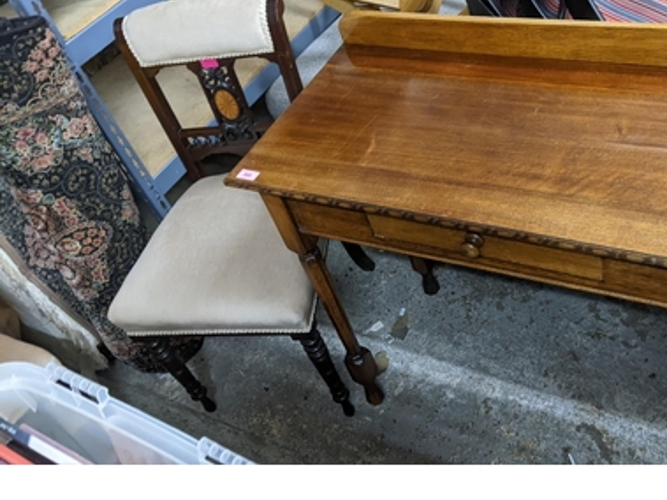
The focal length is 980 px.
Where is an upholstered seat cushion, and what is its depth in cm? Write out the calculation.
Pixel: (215, 272)
Edge pixels: (124, 282), (298, 263)
Size in pixels = √((298 − 124)² + (282 − 263)²) = 175 px
True size ≈ 41.3 cm
Distance = focal length × true size ÷ size in pixels = 980 × 41.3 ÷ 175 = 231.3 cm
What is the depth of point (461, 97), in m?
2.016
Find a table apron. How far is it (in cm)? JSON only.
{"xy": [516, 257], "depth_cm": 184.9}
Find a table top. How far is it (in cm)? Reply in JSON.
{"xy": [560, 134], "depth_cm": 187.7}
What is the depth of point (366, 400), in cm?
265.3
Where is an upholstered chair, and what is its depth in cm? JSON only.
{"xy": [212, 215], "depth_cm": 244.2}
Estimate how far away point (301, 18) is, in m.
3.488
